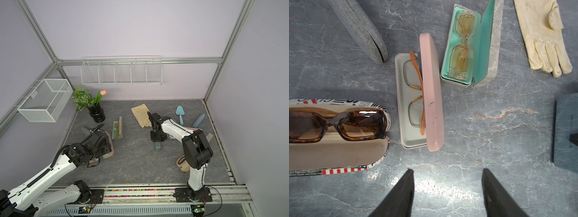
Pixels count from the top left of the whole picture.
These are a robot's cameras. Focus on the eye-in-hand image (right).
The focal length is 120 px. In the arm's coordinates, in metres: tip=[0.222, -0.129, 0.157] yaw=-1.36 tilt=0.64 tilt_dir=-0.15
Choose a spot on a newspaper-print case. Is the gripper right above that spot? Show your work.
Newspaper-print case: at (327, 150)
Where the gripper would land: (431, 153)
Offset right in the picture ≈ -0.150 m
Offset up in the picture ≈ 0.001 m
Picture right, in the arm's axes = (cos(yaw), sin(yaw)) = (cos(-1.36), sin(-1.36)) = (0.209, -0.978)
Picture up, in the arm's axes = (-sin(yaw), cos(yaw)) = (0.978, 0.209)
Move = offset right × picture right + offset up × picture up = -0.150 × (0.209, -0.978) + 0.001 × (0.978, 0.209) = (-0.030, 0.147) m
New position = tip + move = (0.222, -0.129) + (-0.030, 0.147) = (0.192, 0.018) m
Distance to move = √((-0.030)² + 0.147²) = 0.150 m
Lined up (within 0.02 m)? 0.150 ≥ 0.02, so no
